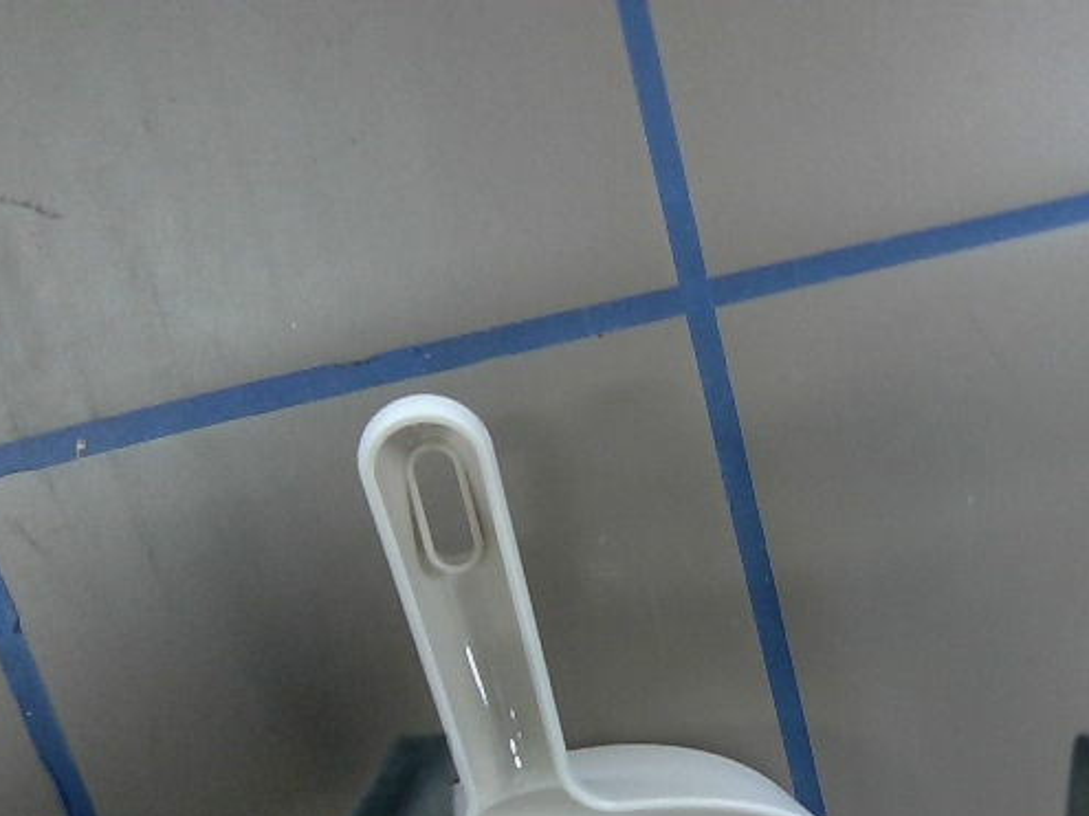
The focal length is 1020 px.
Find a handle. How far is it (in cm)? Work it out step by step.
Position in the image: (436, 572)
Edges: (407, 397), (526, 790)
Apparent span = √((526 - 407)² + (790 - 397)²) = 411 px
Real span ≈ 13.7 cm
Distance = focal length · real span / apparent span = 1020 · 13.7 / 411 = 34.0 cm
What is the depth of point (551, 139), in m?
0.316
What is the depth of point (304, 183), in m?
0.307
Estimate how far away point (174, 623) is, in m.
0.318
